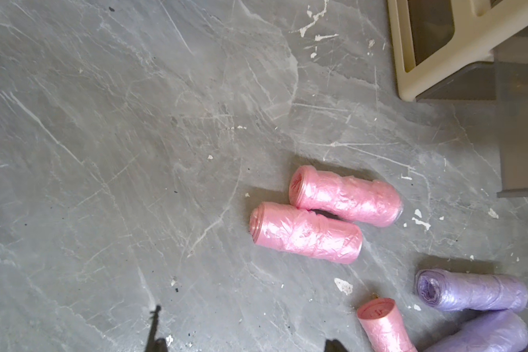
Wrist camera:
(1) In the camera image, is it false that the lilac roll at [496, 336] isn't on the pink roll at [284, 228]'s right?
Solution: yes
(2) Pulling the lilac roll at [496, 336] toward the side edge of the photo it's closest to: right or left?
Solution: right
